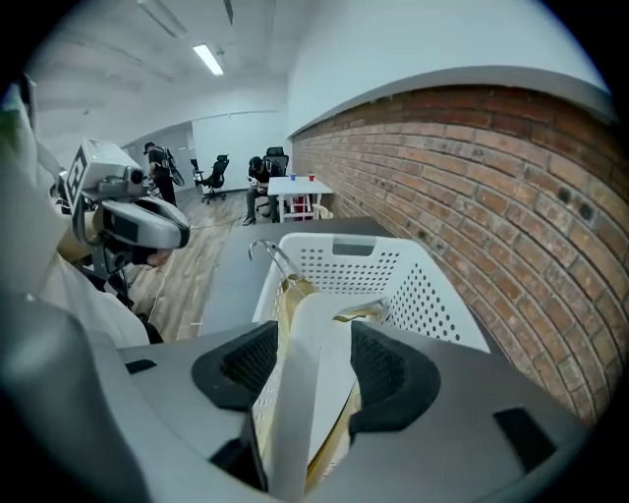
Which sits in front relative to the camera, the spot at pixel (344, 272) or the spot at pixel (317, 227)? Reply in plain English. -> The spot at pixel (344, 272), it seems.
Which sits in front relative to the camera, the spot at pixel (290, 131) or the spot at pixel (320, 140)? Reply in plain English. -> The spot at pixel (320, 140), it seems.
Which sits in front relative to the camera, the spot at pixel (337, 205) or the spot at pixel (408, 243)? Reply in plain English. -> The spot at pixel (408, 243), it seems.
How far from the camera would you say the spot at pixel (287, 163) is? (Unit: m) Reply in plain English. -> 2.51 m.
